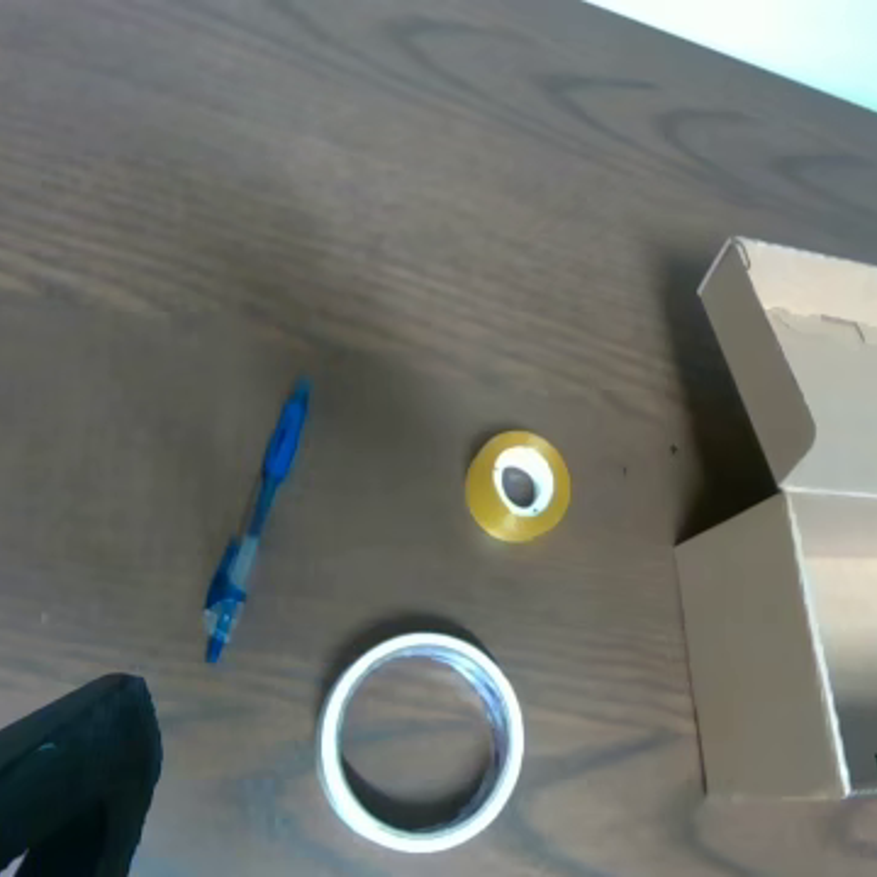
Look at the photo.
depth from camera for the blue pen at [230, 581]
about 35.6 centimetres
You're trying to reach the blue pen. Move left or right?
left
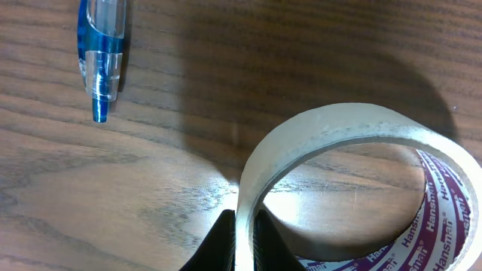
depth from camera for the blue pen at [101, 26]
about 7.9 centimetres
You're trying to reach the blue pen. Move left or right?
left
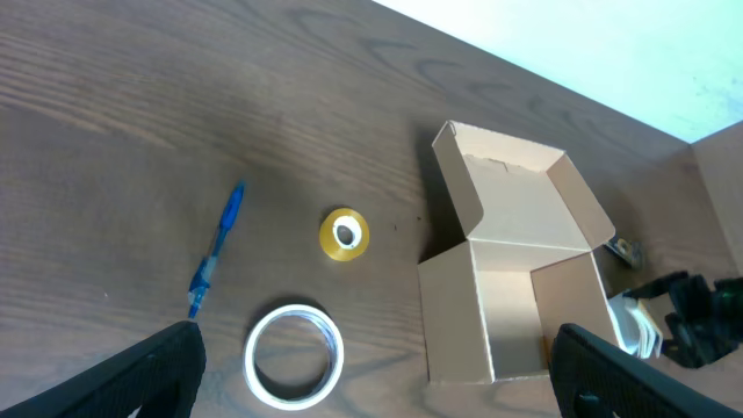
depth from camera for the blue pen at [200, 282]
about 34.3 centimetres
You're trying to reach the blue pen. Move left or right?
left
